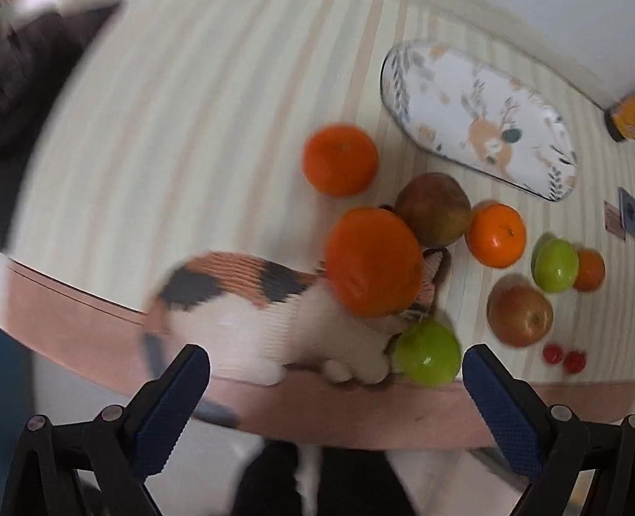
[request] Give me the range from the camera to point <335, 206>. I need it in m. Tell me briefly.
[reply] Along the camera's viewing axis, point <335, 206> is 0.26 metres out.
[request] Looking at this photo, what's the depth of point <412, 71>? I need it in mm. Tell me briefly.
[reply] Looking through the camera, point <412, 71> is about 265 millimetres away.
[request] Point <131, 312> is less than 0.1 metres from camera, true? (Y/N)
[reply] N
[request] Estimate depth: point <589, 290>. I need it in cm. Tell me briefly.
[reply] Point <589, 290> sits 26 centimetres from the camera.
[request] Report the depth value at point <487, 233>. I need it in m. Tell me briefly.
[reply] In camera coordinates, point <487, 233> has a depth of 0.25 metres.
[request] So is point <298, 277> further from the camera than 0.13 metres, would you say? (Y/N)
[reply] Y
